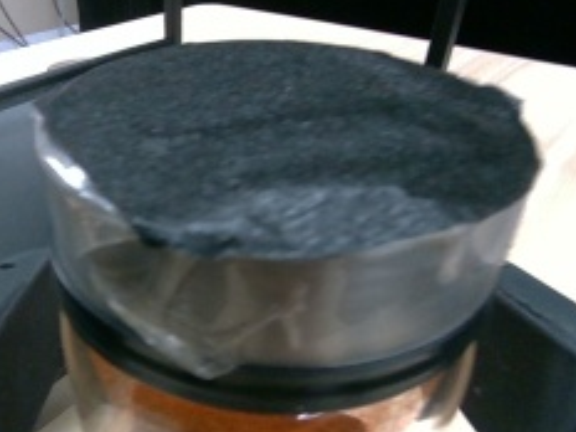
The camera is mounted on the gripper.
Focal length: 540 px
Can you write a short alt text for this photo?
Close-up of a round container with a dark, rough-textured top and something orange in its lower part.
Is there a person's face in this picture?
No, no face is visible.
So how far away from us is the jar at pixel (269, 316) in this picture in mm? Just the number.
51
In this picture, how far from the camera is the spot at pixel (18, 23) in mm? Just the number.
1465
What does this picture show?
It shows a close view of a round container with a dark, fabric-like top, a clear band around its upper part, a black ring and orange contents below, with dark gripper-like parts around it and a pale wood-look surface behind.
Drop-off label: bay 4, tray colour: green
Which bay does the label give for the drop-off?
The label gives bay 4.
